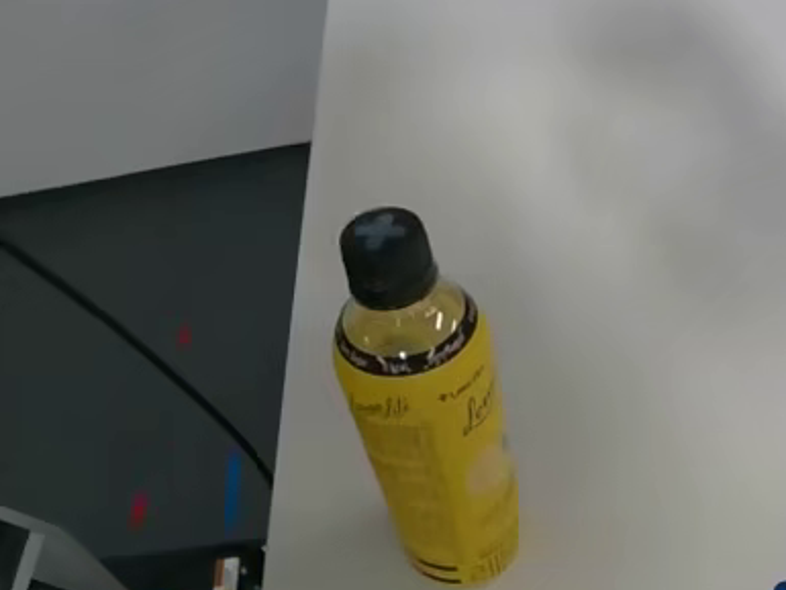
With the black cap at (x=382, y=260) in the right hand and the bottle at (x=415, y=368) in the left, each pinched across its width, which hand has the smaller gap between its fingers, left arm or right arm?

Right arm

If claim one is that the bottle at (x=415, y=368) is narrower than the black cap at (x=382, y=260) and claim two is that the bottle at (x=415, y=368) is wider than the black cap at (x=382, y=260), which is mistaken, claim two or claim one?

Claim one

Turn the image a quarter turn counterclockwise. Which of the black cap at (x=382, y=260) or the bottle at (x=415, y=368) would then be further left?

The black cap

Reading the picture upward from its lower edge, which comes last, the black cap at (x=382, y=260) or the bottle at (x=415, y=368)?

The black cap

